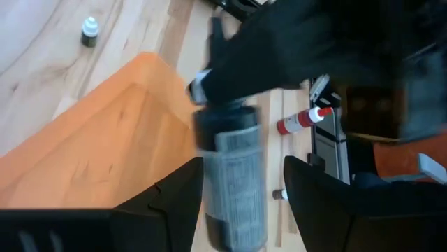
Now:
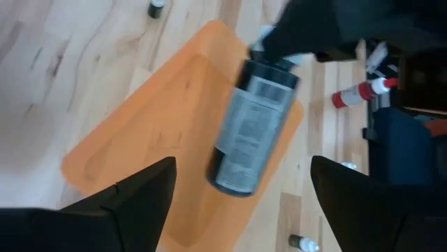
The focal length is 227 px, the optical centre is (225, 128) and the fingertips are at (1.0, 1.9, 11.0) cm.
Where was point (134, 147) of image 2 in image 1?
[53, 182]
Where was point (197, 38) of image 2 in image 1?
[128, 69]
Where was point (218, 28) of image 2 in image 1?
[153, 60]
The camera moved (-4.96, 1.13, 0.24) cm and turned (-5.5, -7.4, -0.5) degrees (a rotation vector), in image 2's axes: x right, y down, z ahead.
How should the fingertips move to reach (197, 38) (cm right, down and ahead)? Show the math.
Match in image 1: (128, 69)
Lens distortion: small
Without the rotation = (128, 69) rotated by (5.5, 7.4, 0.5) degrees = (159, 48)
Disparity in x = 159 - 197 = -38 px
Pixels from centre = 159 - 225 = -66 px
Depth = (focal length * move right - pixels from centre * move ahead) / disparity = (227 * (-4.96) - (-66) * 0.24) / (-38) = (-1125.92 - (-15.84)) / (-38) = -1110.08 / (-38) = 29.2 cm
Right of the camera = (x - centre x) * depth / focal length = (197 - 225) * 29.2 / 227 = -3.6 cm
Down from the camera = (y - centre y) * depth / focal length = (38 - 128) * 29.2 / 227 = -11.6 cm
Offset = (right, down, depth) - fingertips = (-3.6, -11.6, 29.2) - (1.0, 1.9, 11.0) = (-4.6, -13.5, 18.2) cm
Would closing now pinch that exact spot? no
